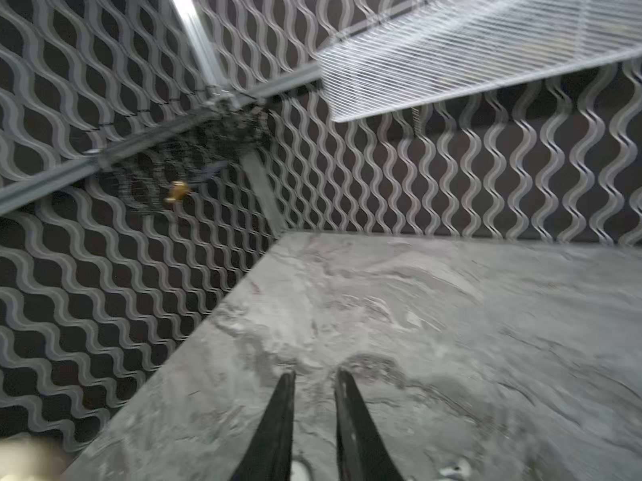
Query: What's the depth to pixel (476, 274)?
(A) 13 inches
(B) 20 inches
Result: B
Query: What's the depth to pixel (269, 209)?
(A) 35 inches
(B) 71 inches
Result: A
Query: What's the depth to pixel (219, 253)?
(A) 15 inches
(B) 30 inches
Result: B
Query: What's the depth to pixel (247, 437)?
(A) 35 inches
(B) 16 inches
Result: B
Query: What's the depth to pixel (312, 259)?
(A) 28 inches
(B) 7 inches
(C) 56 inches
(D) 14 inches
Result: A
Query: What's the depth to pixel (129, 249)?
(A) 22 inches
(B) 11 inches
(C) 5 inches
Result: A
